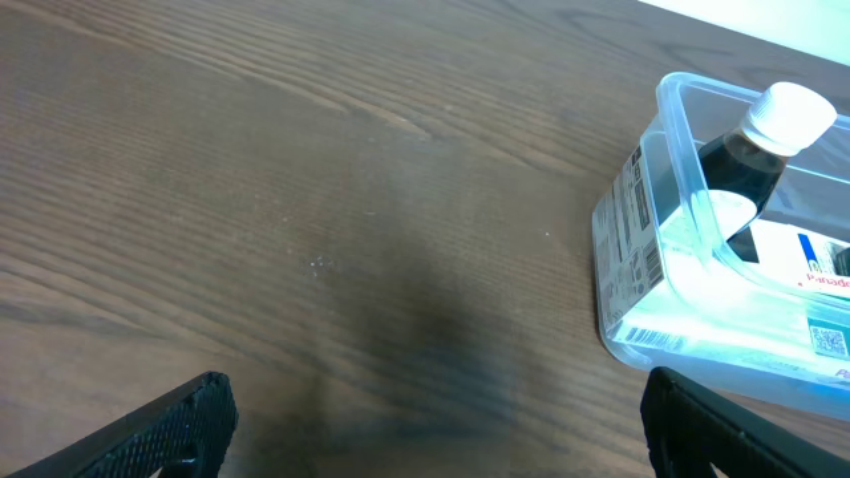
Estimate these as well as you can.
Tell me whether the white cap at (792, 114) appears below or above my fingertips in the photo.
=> above
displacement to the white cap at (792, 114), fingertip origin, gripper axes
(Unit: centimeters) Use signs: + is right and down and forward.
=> (16.2, -3.9, 12.5)
